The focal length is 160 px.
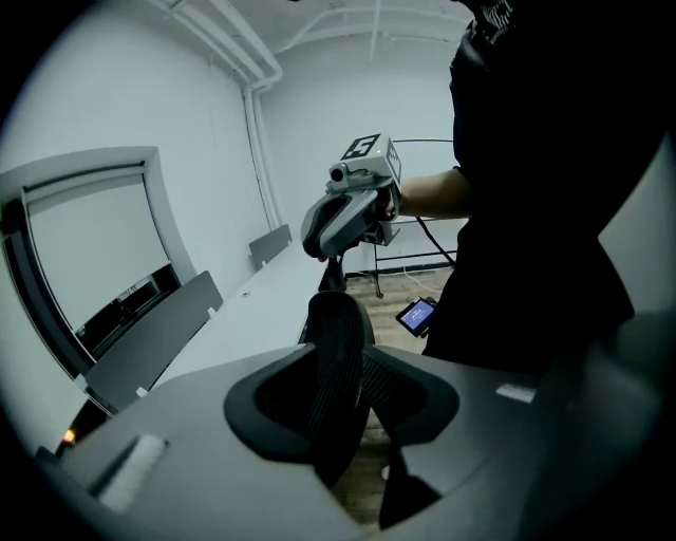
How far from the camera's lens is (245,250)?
1.278 metres

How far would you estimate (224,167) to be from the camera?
102.5 cm

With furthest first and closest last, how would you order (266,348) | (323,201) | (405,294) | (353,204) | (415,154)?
(405,294), (415,154), (266,348), (323,201), (353,204)

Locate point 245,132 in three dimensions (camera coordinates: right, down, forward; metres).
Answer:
(-0.981, -1.436, 1.254)

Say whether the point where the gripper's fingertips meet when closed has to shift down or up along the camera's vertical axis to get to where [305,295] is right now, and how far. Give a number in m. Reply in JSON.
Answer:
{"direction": "down", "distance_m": 0.105}

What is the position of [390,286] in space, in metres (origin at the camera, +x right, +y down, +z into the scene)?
(0.720, 0.275, 2.091)

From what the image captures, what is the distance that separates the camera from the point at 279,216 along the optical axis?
6.018 ft

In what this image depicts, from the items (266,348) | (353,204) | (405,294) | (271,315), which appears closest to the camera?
(353,204)

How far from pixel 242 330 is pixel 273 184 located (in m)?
1.678

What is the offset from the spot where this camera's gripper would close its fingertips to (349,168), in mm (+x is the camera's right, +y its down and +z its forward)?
(9, -196, 99)

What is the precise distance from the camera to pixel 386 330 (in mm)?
1513

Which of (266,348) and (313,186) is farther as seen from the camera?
(313,186)

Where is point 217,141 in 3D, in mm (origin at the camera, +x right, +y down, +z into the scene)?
(-981, -1027, 903)

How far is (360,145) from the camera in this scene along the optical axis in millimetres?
204

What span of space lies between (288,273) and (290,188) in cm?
120.8

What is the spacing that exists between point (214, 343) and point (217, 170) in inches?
48.21

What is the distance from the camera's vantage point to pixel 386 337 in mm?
1437

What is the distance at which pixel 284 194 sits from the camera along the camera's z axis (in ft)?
5.977

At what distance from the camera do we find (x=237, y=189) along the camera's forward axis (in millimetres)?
1201

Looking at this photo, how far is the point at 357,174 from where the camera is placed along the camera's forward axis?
199 mm

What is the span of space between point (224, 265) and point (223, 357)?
2.354ft

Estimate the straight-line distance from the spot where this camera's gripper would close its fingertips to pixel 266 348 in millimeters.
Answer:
597

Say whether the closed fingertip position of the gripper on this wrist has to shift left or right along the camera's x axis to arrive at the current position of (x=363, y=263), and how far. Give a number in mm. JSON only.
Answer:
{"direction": "right", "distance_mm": 371}

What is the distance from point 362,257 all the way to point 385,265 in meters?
0.349

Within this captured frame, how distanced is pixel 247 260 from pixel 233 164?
35.27 inches

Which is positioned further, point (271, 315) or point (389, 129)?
point (389, 129)

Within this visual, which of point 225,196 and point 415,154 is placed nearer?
point 225,196
